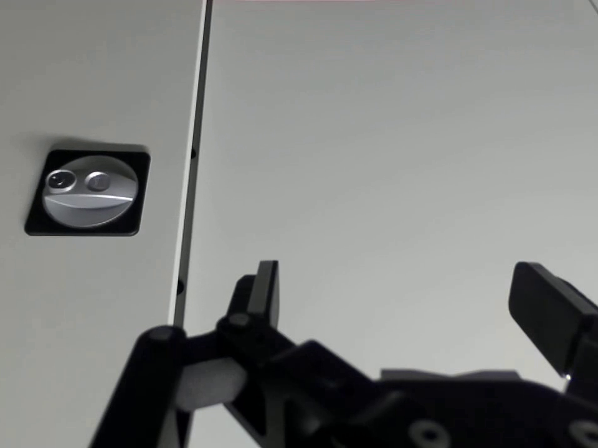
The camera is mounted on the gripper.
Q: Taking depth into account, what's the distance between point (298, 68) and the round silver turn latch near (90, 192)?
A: Approximately 27.4 centimetres.
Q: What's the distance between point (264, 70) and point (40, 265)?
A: I'd say 30.7 centimetres.
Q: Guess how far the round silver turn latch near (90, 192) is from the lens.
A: About 36.1 centimetres from the camera.
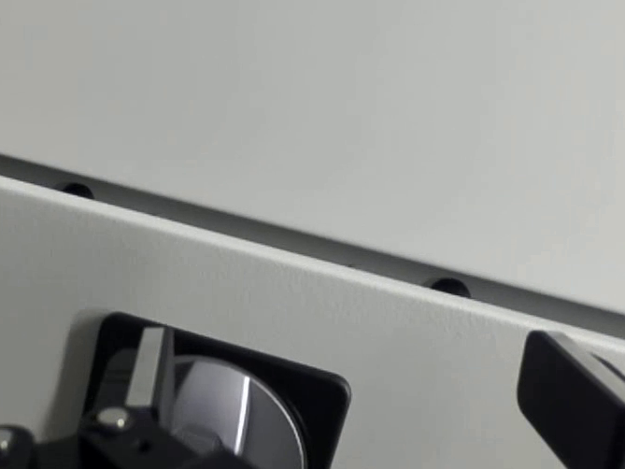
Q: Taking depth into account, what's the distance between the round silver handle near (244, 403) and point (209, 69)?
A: Approximately 11.5 centimetres.
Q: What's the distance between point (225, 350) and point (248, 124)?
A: I'd say 7.9 centimetres.
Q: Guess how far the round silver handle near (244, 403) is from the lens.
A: About 21.4 centimetres from the camera.
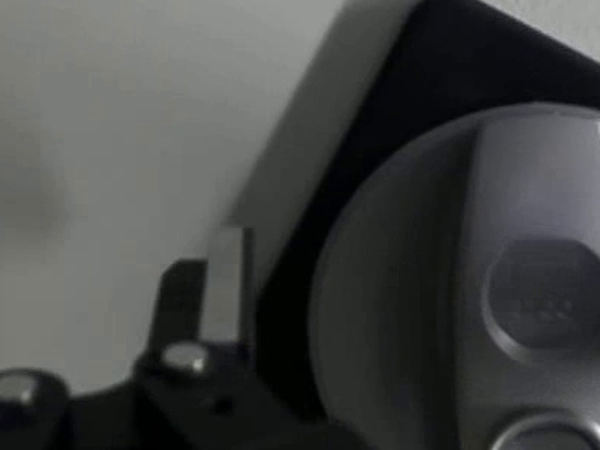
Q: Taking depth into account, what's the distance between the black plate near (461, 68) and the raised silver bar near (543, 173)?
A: Approximately 2.1 centimetres.
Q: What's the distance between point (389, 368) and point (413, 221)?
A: I'd say 2.5 centimetres.
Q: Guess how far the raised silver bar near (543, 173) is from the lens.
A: About 16.2 centimetres from the camera.
